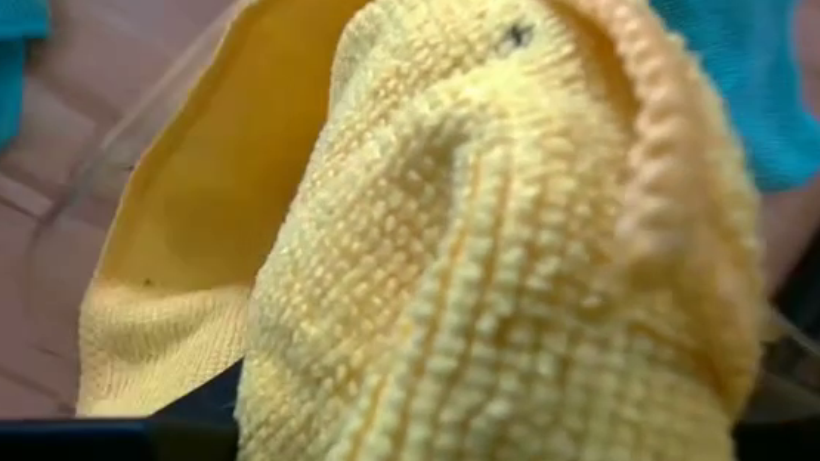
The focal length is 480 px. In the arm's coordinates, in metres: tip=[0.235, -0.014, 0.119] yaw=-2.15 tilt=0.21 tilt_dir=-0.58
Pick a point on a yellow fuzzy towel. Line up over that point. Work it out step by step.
Yellow fuzzy towel: at (438, 216)
Spot straight below the gripper: (431, 319)
Offset right in the image ≈ -0.004 m
Offset up in the image ≈ 0.028 m
Image right, in the arm's axes = (cos(yaw), sin(yaw)) = (cos(-2.15), sin(-2.15)) = (-0.547, -0.837)
Image up, in the arm's axes = (-sin(yaw), cos(yaw)) = (0.837, -0.547)
Move = offset right × image right + offset up × image up = -0.004 × (-0.547, -0.837) + 0.028 × (0.837, -0.547) = (0.026, -0.012) m
Goal = tip + move = (0.235, -0.014) + (0.026, -0.012) = (0.261, -0.026) m
Distance to move = √(0.026² + (-0.012)²) = 0.029 m
Lined up to begin with (within 0.02 m)? 0.029 ≥ 0.02, so no
